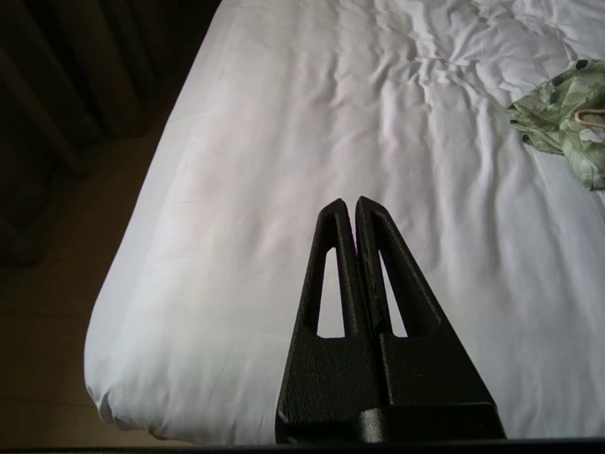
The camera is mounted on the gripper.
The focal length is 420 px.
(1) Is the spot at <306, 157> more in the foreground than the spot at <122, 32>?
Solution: Yes
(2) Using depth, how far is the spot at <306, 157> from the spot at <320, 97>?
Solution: 11.8 centimetres
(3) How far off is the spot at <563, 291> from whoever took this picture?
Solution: 39.4 centimetres
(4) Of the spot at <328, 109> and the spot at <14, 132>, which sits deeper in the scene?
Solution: The spot at <14, 132>
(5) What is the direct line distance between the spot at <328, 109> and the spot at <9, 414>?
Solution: 98.2 centimetres
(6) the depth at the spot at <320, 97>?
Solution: 57.5 centimetres
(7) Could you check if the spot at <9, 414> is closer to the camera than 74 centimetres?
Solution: No
